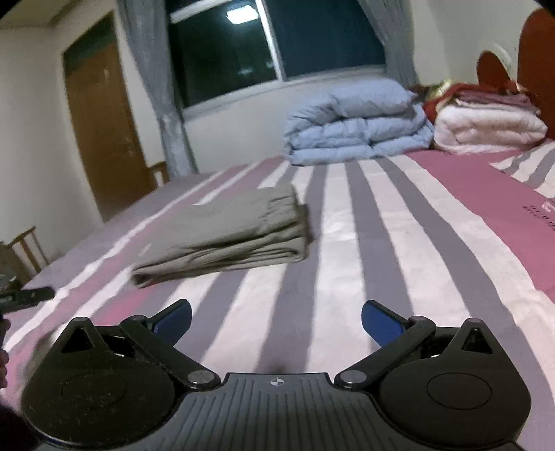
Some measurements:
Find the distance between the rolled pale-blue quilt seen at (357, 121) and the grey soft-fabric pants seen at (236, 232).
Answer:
667 mm
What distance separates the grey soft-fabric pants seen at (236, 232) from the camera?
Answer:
357 mm
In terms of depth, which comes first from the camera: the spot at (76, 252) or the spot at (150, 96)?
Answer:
the spot at (76, 252)
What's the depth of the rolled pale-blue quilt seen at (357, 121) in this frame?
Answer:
785 mm
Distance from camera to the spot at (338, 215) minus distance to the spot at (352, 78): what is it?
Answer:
-1038 mm
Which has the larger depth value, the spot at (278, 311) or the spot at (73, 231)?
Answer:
the spot at (73, 231)
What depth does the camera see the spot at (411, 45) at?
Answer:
1211 mm
